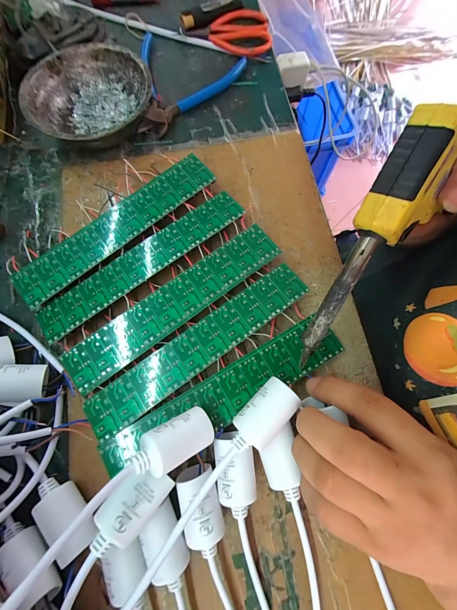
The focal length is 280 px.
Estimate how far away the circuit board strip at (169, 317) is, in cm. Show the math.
Edge pixels: (70, 377), (270, 238)
Real size ≈ 20.9 cm
Apparent size = sqrt((270 - 70)^2 + (377 - 238)^2) = 244 px
Distance from the camera = focal length * real size / apparent size = 280 * 20.9 / 244 = 24.0 cm
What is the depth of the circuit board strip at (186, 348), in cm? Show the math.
Edge pixels: (92, 425), (298, 277)
Real size ≈ 20.6 cm
Apparent size = sqrt((298 - 92)^2 + (425 - 277)^2) = 254 px
Distance from the camera = focal length * real size / apparent size = 280 * 20.6 / 254 = 22.7 cm
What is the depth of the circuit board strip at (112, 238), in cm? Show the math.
Edge pixels: (20, 295), (203, 164)
Real size ≈ 21.4 cm
Apparent size = sqrt((203 - 20)^2 + (295 - 164)^2) = 225 px
Distance from the camera = focal length * real size / apparent size = 280 * 21.4 / 225 = 26.6 cm
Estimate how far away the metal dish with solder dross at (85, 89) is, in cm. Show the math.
Edge pixels: (18, 93), (152, 93)
Real size ≈ 14.1 cm
Apparent size = 152 - 18 = 134 px
Distance from the camera = focal length * real size / apparent size = 280 * 14.1 / 134 = 29.5 cm
